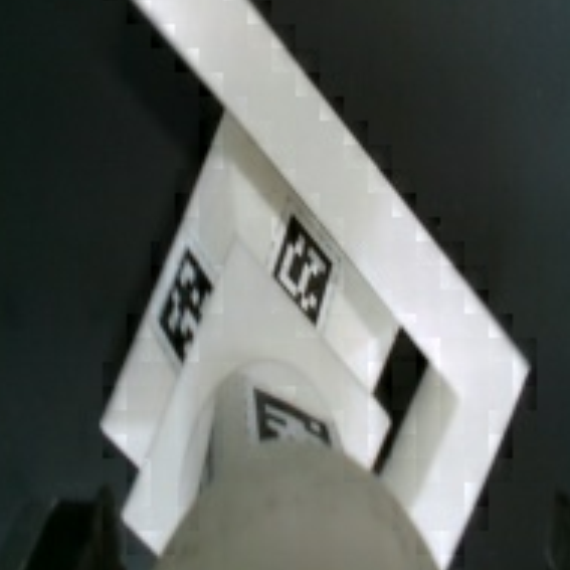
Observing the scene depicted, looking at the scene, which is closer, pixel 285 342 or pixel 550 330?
pixel 285 342

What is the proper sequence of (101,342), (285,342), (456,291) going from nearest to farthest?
(285,342), (456,291), (101,342)

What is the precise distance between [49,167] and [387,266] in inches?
5.07

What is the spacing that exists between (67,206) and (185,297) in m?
0.05

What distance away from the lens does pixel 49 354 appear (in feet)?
0.63

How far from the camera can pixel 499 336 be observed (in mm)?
174

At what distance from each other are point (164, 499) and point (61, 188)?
0.09 m

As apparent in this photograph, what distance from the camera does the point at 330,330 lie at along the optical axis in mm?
184

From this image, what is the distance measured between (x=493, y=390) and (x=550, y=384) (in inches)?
2.13

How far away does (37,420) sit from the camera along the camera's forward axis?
194 mm

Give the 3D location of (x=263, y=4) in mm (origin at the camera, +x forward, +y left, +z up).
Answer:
(185, 8, 61)

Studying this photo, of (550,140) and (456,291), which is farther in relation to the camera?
(550,140)

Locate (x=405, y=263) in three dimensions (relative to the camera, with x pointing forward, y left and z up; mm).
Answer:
(168, -43, 4)

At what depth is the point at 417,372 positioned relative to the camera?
0.671ft

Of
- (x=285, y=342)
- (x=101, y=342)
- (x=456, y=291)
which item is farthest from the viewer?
(x=101, y=342)

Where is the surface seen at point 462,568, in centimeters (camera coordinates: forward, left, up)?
(21.7, -8.2, -7.3)

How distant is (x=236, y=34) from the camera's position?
0.508 feet

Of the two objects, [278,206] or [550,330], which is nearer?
[278,206]

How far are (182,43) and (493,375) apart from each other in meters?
0.13

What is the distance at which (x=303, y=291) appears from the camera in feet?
0.59

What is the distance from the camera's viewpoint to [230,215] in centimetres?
17.7

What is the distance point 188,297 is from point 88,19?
6.9 cm

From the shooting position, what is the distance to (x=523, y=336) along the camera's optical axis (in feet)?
0.68
